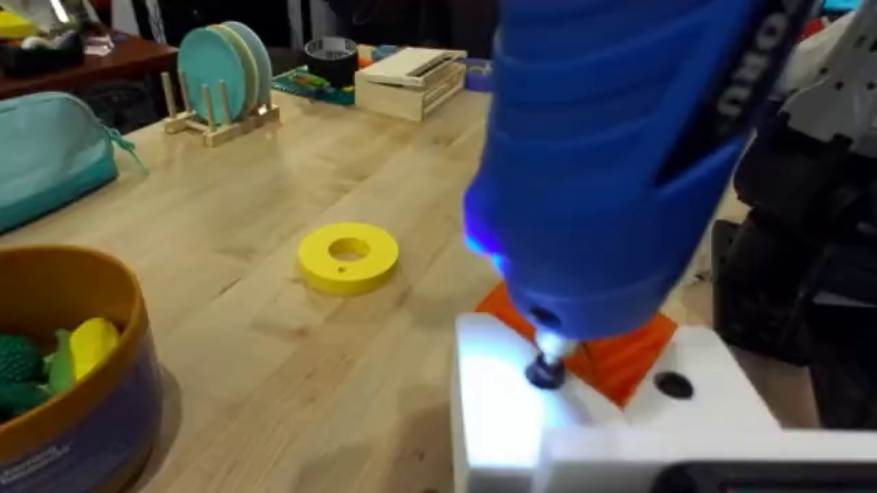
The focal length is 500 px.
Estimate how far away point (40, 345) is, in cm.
31.0
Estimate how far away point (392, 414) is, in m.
0.328
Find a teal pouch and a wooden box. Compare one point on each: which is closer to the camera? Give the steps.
Teal pouch: at (56, 138), depth ≈ 48.4 cm
Wooden box: at (415, 80), depth ≈ 71.4 cm
Compare the depths: 48.4 < 71.4
Answer: teal pouch
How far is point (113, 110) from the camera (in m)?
2.144
